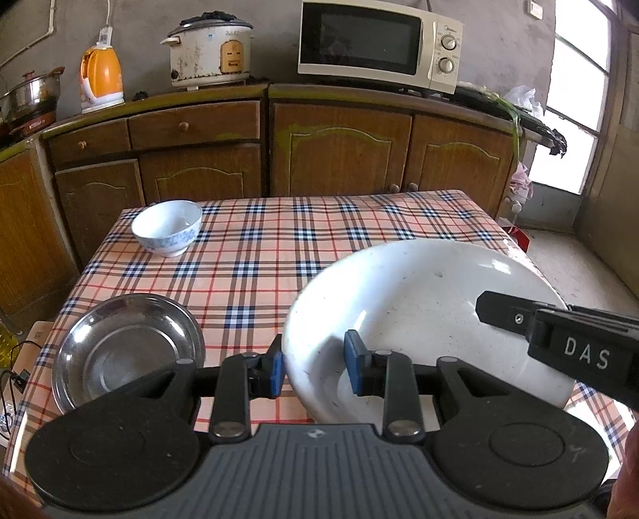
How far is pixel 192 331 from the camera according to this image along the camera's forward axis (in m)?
0.34

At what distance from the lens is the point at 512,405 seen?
0.06m

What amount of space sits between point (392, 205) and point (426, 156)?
23.9cm

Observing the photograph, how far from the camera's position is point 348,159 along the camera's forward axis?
76.0cm

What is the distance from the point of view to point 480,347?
0.528ft

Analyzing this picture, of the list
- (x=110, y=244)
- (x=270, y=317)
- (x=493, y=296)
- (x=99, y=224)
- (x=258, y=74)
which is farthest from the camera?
(x=258, y=74)

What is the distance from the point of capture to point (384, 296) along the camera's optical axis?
0.19m

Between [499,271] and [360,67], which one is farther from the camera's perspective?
[360,67]

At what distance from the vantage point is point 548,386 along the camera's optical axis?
11.7 centimetres

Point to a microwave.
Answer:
(380,44)

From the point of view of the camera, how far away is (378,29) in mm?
592

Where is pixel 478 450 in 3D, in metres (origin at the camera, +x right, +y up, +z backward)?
(0.033, -0.037, -0.047)

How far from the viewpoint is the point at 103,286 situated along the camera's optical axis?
40.1 cm

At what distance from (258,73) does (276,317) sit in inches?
41.04

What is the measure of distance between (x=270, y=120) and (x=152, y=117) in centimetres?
32.1

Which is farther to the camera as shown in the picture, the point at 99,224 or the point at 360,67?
the point at 99,224

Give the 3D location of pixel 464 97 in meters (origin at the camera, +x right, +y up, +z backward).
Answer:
(0.477, 0.572, -0.763)

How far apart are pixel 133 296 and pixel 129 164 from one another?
1.845 ft
